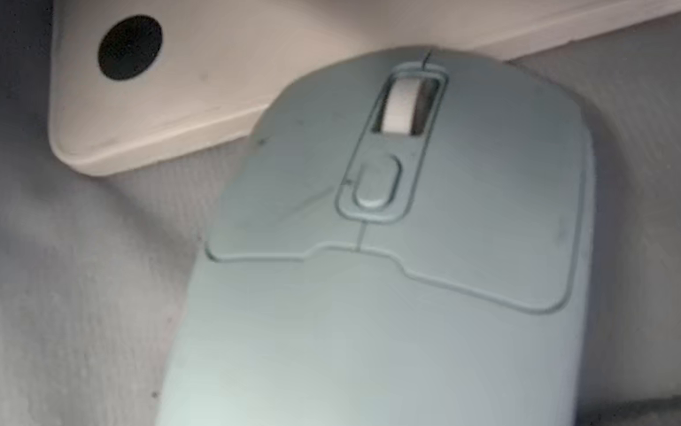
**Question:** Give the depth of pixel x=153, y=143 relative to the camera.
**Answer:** roughly 127 millimetres

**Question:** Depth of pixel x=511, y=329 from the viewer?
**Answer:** roughly 81 millimetres

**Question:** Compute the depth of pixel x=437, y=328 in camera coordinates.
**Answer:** roughly 78 millimetres

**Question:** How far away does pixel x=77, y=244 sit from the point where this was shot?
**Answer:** roughly 126 millimetres

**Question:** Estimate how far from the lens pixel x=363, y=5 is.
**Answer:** roughly 125 millimetres

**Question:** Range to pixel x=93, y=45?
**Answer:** roughly 137 millimetres

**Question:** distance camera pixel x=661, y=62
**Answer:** roughly 118 millimetres

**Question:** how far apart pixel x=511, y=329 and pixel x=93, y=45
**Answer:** roughly 111 millimetres

